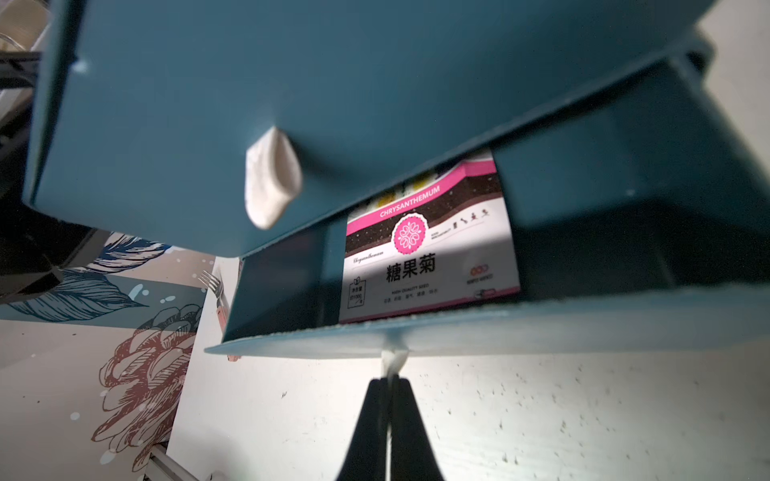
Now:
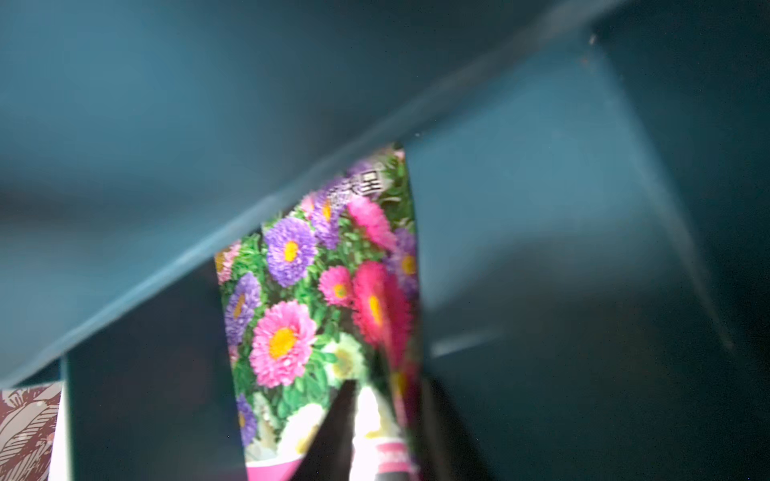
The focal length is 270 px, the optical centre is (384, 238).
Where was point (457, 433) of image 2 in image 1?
on the gripper
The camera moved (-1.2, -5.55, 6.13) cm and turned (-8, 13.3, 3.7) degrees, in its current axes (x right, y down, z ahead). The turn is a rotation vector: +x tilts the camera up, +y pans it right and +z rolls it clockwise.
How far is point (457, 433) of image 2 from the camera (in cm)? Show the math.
Same point in image 1: it moves with the camera, so can't triangulate
Estimated depth ≈ 6.8 cm
